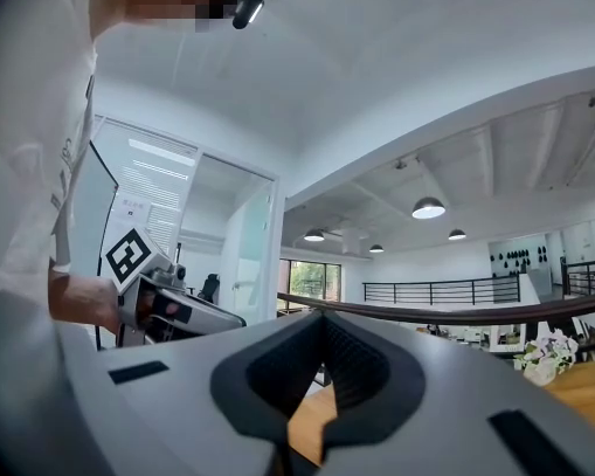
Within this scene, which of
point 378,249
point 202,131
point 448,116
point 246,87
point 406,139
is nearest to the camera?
point 448,116

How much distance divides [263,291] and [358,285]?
18.660 ft

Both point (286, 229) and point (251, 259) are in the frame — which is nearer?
point (251, 259)

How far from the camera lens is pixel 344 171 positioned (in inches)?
58.48

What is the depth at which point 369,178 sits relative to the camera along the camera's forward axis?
142.84 inches

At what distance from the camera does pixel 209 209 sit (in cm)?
414.8

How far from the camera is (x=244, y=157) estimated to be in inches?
77.16

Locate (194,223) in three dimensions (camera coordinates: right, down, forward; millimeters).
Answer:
(-2434, -306, 3983)

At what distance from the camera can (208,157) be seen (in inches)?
69.33

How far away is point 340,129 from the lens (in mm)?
1606

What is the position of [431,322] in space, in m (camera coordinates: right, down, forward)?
(0.702, 0.472, 0.735)

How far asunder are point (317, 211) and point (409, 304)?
14.348 ft

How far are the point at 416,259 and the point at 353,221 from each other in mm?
2579

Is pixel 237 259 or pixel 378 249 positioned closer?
pixel 237 259

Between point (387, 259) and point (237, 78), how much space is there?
21.815ft

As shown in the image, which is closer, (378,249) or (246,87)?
(246,87)

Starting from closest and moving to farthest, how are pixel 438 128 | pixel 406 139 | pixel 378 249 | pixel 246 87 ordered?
pixel 438 128 < pixel 406 139 < pixel 246 87 < pixel 378 249

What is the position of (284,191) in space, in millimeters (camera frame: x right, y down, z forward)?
(-168, -580, 2170)

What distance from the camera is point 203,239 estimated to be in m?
4.139

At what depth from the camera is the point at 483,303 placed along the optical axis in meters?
3.174

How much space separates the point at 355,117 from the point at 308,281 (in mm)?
5545

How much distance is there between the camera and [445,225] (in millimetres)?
4253

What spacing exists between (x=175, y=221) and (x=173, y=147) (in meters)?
0.768
